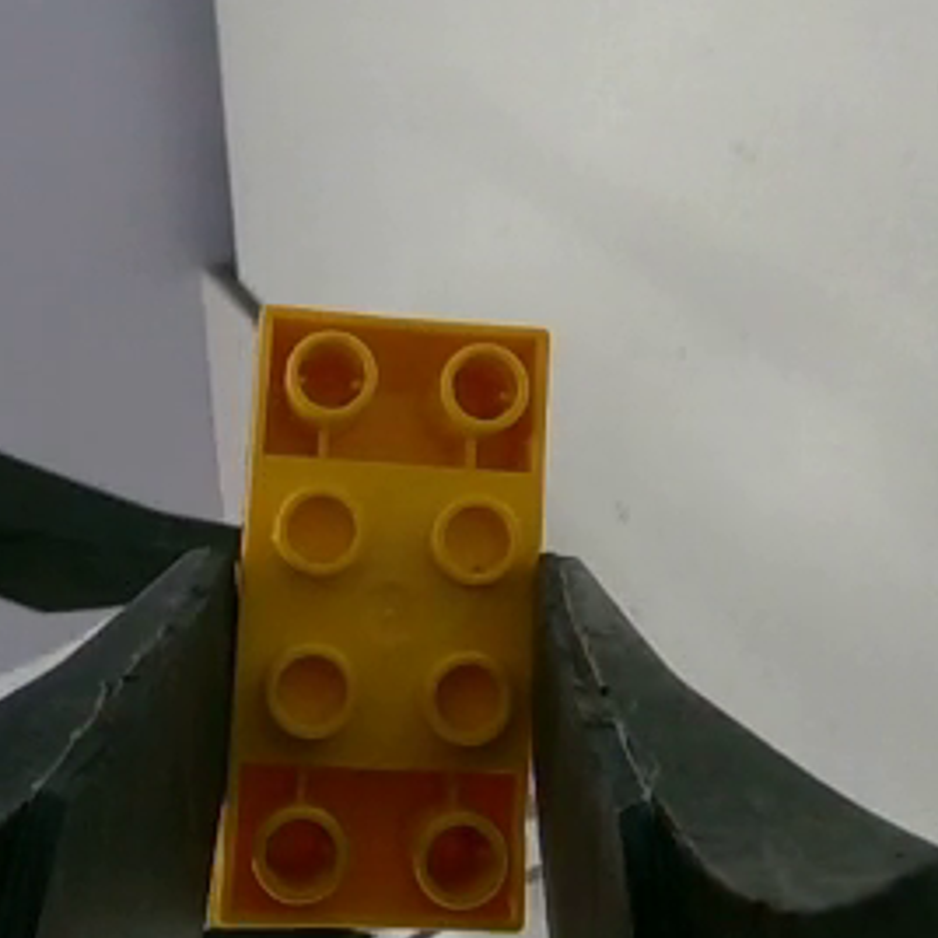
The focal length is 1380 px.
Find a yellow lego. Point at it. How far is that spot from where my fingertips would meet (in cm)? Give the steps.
Where the fingertips would meet: pixel (385, 581), depth ≈ 14.9 cm
Yellow lego: pixel (393, 523), depth ≈ 14.8 cm
Ahead = object depth − fingertip depth = 14.8 − 14.9 = -0.1 cm
Right of the fingertips ≈ 0.1 cm
Down from the fingertips ≈ -0.6 cm
Straight-line distance = √(ahead² + right² + down²) = √((-0.1)² + 0.1² + (-0.6)²) = 0.6 cm
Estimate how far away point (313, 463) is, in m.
0.148
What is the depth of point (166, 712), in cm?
10.8
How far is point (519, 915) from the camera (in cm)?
14.1
